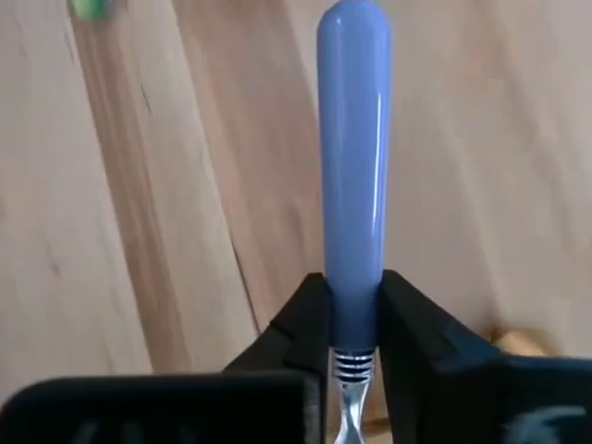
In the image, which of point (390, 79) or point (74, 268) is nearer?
point (390, 79)

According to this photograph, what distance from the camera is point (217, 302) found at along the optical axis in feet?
0.509

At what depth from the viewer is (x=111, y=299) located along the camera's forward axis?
0.531 ft

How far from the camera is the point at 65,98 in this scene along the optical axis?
0.545 ft

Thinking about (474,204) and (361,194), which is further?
(474,204)

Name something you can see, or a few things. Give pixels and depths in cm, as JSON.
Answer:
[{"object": "lavender-handled spoon", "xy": [352, 147], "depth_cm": 8.5}]

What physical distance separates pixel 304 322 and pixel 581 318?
0.116 m

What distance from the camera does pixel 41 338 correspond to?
0.545 feet

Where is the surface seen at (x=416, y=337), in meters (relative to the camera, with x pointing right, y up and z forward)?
(0.021, -0.020, 0.068)

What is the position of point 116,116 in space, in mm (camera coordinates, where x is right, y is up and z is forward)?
(-72, 42, 163)

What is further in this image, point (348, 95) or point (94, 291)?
point (94, 291)

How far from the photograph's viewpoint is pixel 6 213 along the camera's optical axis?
170mm

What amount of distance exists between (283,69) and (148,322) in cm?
11.1

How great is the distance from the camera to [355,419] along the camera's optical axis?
97 mm

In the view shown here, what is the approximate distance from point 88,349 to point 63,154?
8.0 centimetres

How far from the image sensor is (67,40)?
167mm

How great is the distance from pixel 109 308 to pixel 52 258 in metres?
0.032

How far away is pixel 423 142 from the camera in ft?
0.472
